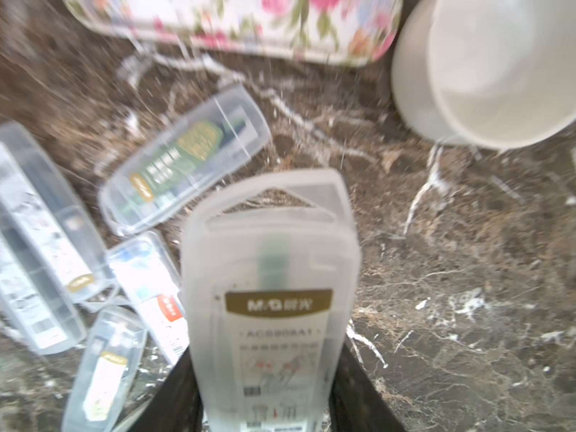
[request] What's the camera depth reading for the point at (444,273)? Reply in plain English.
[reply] The camera is 0.231 metres from the point at (444,273).
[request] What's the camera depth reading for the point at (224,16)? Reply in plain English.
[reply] The camera is 0.161 metres from the point at (224,16).
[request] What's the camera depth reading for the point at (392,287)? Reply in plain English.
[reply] The camera is 0.228 metres from the point at (392,287).
